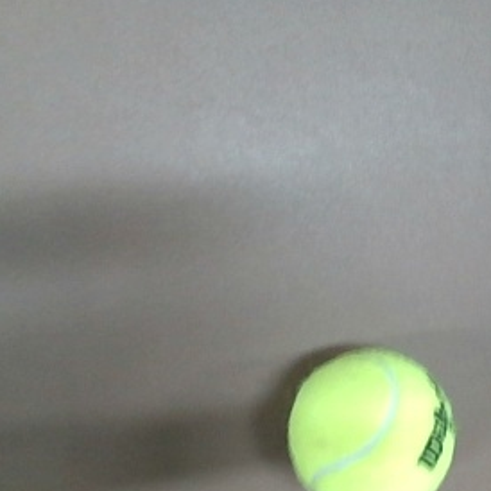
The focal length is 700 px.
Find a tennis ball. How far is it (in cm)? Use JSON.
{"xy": [371, 416], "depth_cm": 25.9}
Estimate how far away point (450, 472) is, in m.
0.332
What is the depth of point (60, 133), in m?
0.273
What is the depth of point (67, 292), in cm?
28.6
